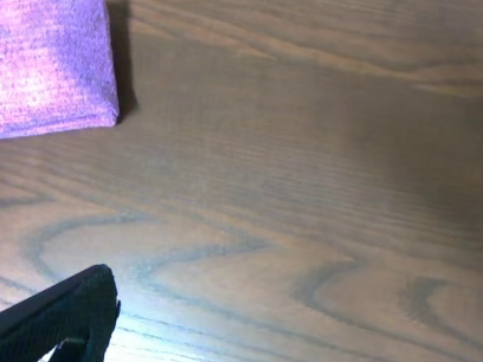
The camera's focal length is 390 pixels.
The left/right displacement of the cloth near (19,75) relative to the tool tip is 234 millimetres to the left.
